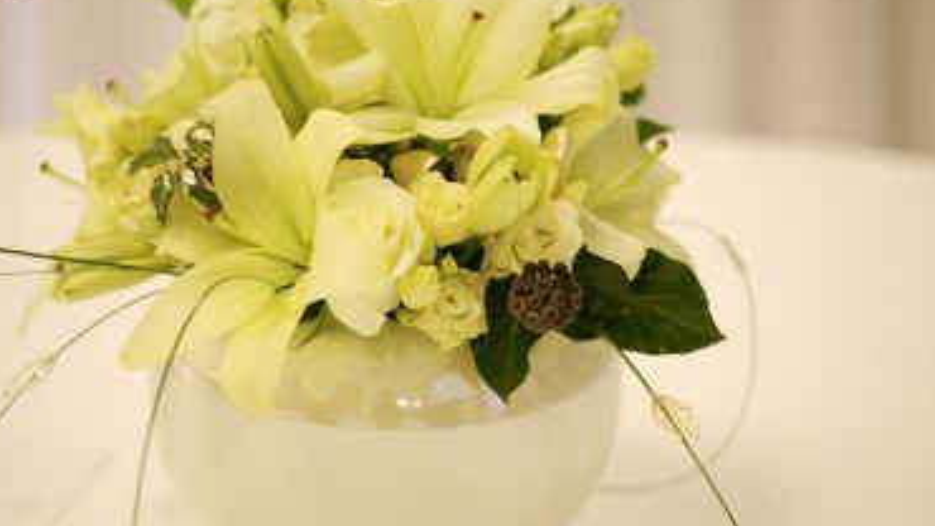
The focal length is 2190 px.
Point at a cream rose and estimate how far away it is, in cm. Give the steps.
Location: (365, 251)
Edges: (349, 327), (380, 178)
Size in the image = √((380 - 349)² + (327 - 178)²) = 152 px
Actual size ≈ 6.1 cm
Depth = focal length × actual size / size in the image = 2190 × 6.1 / 152 = 87.9 cm
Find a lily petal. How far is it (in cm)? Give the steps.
Location: (261, 173)
Edges: (233, 84), (291, 261)
Size in the image = √((291 - 233)² + (261 - 84)²) = 186 px
Actual size ≈ 7.7 cm
Depth = focal length × actual size / size in the image = 2190 × 7.7 / 186 = 90.7 cm
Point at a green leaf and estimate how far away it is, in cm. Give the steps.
Location: (645, 307)
Edges: (579, 281), (718, 330)
Size in the image = √((718 - 579)² + (330 - 281)²) = 147 px
Actual size ≈ 6.3 cm
Depth = focal length × actual size / size in the image = 2190 × 6.3 / 147 = 93.9 cm
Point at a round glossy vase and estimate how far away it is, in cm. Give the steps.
Location: (390, 464)
Edges: (173, 479), (607, 448)
Size in the image = √((607 - 173)² + (479 - 448)²) = 435 px
Actual size ≈ 18.7 cm
Depth = focal length × actual size / size in the image = 2190 × 18.7 / 435 = 94.1 cm
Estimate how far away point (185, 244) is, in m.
0.931
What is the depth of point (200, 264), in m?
0.920
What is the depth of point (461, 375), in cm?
93.2
